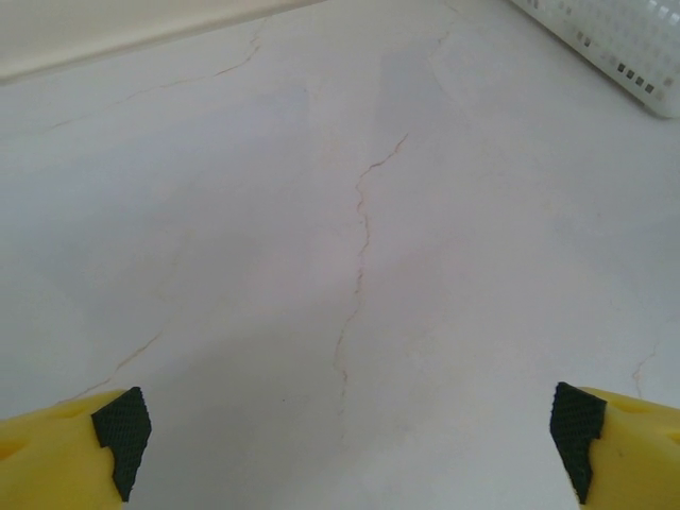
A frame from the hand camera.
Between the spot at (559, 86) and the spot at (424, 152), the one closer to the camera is the spot at (424, 152).
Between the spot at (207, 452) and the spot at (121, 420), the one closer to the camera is the spot at (121, 420).
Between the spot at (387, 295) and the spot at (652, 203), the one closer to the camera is the spot at (387, 295).
